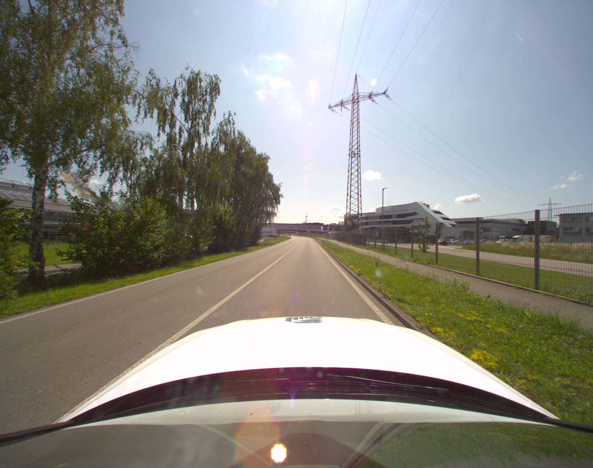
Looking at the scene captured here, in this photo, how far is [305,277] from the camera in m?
7.76

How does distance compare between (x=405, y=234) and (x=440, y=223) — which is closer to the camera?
(x=440, y=223)

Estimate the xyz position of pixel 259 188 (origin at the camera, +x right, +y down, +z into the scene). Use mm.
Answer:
(-4964, -5277, 26952)

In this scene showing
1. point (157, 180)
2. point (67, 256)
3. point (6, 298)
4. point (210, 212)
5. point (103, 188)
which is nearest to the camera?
point (6, 298)

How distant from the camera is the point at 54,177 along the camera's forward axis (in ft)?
23.8

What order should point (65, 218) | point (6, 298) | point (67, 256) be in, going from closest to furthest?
point (6, 298) → point (65, 218) → point (67, 256)

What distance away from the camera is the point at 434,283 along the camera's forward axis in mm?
6036

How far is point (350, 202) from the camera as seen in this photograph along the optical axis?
201 feet

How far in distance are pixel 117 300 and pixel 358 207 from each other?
5886cm

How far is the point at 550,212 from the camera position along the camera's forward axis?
5436mm

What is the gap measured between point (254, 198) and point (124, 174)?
800 inches

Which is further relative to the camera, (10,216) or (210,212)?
(210,212)

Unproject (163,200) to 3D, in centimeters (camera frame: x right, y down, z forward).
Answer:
(-823, -190, 1336)

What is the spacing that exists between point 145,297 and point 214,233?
1368 centimetres

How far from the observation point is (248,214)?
30608mm

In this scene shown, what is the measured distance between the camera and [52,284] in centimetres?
742

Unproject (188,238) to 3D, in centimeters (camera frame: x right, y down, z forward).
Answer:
(-745, 36, 1478)

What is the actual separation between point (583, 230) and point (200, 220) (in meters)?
17.1

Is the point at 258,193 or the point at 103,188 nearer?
the point at 103,188

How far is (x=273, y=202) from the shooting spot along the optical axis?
119ft

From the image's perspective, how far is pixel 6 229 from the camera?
4887mm

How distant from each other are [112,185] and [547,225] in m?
14.3

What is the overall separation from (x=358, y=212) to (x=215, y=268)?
54.1 meters
